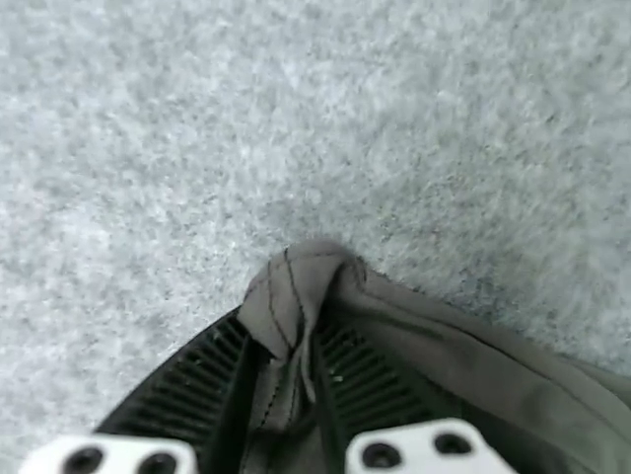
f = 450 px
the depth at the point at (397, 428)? ~7.8 cm
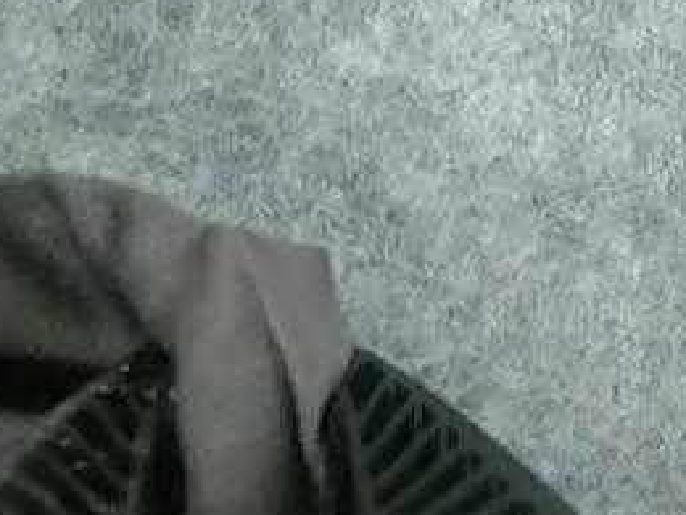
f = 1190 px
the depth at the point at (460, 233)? ~19.1 cm
